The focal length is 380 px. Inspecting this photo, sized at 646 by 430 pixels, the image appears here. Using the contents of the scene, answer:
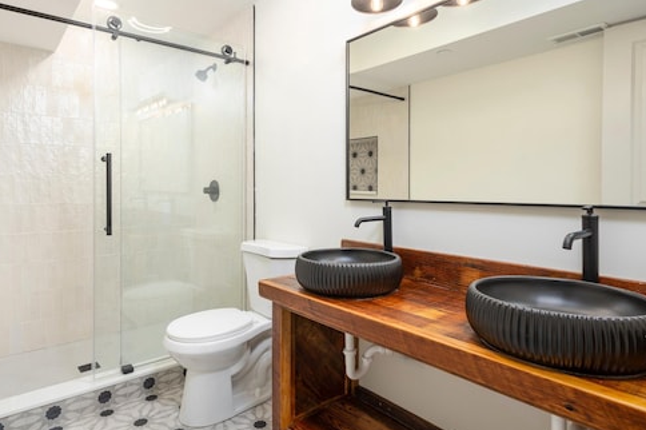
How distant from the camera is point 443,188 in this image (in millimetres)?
1515

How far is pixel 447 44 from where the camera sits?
1.45 meters

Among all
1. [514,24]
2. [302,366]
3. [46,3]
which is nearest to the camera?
[514,24]

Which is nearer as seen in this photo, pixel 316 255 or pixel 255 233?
pixel 316 255

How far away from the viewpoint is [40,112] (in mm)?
2527

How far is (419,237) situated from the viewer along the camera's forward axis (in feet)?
5.29

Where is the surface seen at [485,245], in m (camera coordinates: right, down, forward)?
(0.58, 0.10, 1.41)

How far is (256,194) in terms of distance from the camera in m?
2.53

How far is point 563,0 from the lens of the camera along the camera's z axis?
1.18 m

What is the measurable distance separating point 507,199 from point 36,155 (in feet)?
9.46

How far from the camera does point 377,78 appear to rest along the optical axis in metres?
1.68

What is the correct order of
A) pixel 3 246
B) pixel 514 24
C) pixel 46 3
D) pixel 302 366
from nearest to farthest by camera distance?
pixel 514 24, pixel 302 366, pixel 46 3, pixel 3 246

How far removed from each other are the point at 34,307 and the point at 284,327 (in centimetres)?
216

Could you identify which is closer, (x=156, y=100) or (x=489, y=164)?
(x=489, y=164)

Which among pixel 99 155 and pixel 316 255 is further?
pixel 99 155

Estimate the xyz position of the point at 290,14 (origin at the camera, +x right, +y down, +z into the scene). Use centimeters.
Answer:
(-19, -118, 216)

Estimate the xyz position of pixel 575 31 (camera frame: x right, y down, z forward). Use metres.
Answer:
(0.77, -0.57, 1.17)

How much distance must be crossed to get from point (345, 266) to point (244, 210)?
1.46 m

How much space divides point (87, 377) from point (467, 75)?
245cm

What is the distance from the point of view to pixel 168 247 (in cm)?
235

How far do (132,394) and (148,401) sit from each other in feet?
0.41

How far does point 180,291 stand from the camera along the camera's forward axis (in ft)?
7.95

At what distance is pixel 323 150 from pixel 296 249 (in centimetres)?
55
